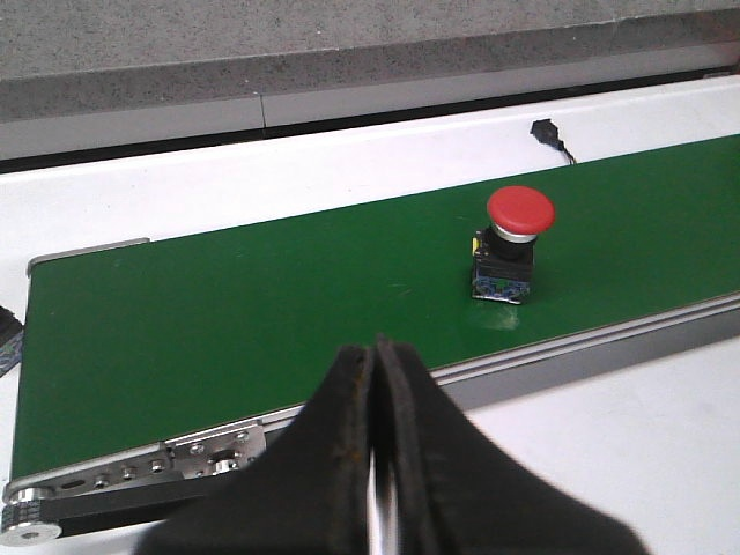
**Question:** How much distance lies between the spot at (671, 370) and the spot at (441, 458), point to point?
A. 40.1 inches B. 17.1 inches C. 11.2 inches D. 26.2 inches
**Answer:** B

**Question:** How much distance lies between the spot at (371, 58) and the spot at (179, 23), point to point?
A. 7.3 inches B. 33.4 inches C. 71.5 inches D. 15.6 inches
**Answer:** A

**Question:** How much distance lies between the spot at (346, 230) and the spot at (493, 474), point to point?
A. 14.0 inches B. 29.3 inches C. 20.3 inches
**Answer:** A

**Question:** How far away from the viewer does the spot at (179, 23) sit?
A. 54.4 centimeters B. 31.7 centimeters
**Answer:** A

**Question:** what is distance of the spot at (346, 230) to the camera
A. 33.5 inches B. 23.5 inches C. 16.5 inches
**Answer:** C

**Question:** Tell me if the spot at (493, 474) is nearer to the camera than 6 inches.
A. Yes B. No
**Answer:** A

